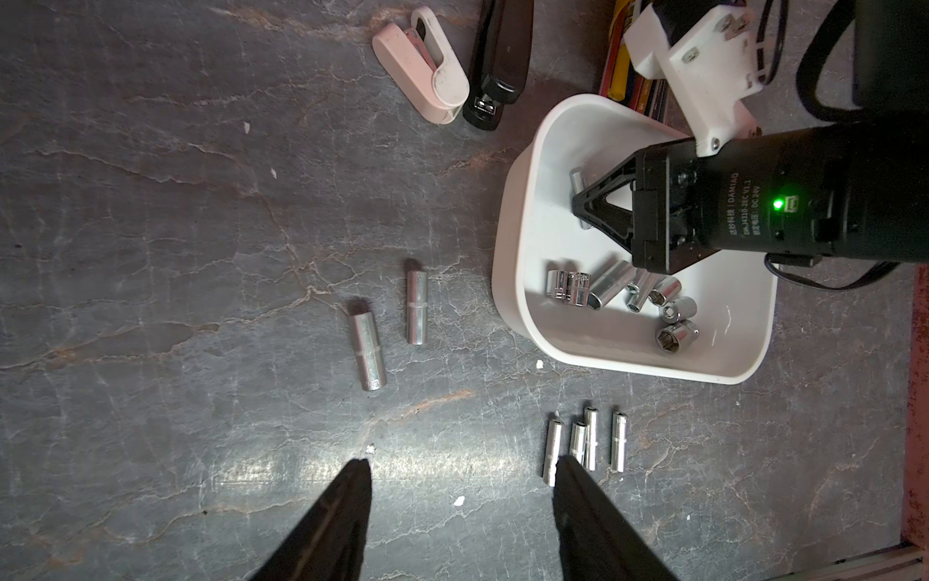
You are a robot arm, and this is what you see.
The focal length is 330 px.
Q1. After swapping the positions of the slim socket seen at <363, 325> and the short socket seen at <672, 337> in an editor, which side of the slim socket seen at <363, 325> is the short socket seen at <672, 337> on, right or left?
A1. left

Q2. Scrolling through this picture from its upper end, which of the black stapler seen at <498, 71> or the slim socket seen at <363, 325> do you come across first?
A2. the black stapler

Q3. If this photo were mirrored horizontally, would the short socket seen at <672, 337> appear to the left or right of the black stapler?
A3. left

